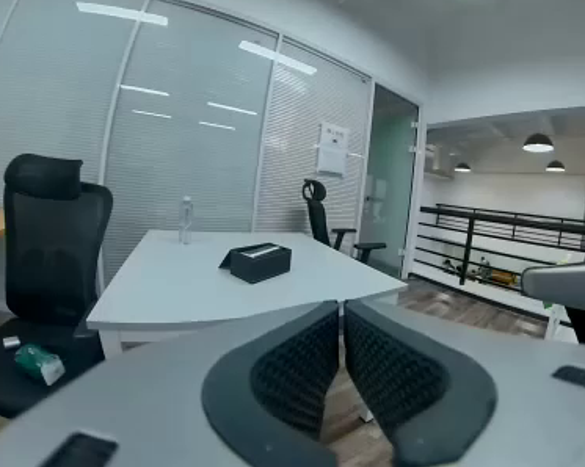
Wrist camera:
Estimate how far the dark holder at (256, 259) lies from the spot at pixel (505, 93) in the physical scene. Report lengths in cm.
287.8 cm

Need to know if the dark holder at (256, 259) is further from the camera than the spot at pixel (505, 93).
no

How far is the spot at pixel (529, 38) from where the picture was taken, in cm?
115.7 cm

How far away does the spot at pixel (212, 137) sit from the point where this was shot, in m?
1.612 m

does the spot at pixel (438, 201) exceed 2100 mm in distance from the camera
yes

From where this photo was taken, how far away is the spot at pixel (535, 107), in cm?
133.3 cm

